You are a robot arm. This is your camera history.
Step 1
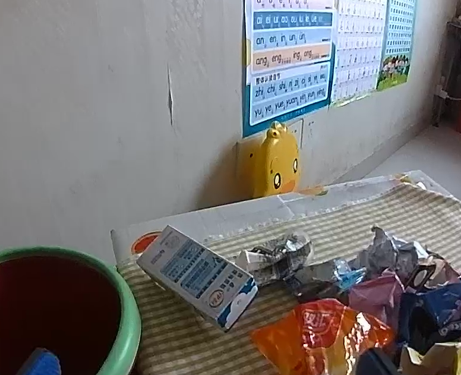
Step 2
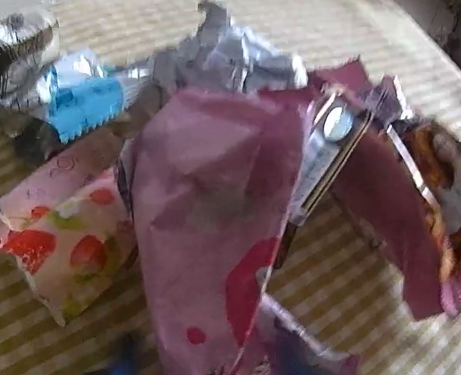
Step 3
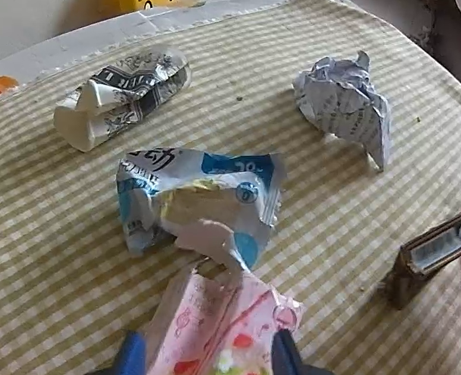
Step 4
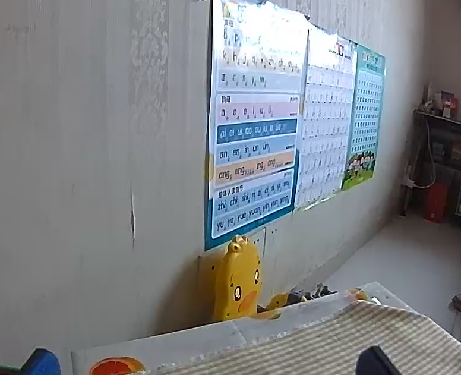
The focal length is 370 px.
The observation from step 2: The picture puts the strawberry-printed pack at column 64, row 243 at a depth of 10.7 centimetres.
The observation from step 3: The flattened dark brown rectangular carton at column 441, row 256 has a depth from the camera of 16.7 centimetres.
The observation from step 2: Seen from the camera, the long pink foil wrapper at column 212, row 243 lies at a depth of 9.8 centimetres.
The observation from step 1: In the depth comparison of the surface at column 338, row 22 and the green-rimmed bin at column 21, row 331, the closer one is the green-rimmed bin at column 21, row 331.
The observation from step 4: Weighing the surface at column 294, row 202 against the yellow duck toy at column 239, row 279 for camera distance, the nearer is the yellow duck toy at column 239, row 279.
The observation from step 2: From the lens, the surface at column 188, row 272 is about 9.8 centimetres away.
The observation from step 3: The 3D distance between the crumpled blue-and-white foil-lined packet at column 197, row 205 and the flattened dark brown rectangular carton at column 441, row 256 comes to 13.1 centimetres.
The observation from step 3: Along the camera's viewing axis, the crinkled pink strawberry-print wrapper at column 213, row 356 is 13.6 centimetres out.
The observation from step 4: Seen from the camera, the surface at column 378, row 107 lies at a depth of 156.8 centimetres.
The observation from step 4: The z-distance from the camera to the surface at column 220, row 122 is 78.2 centimetres.
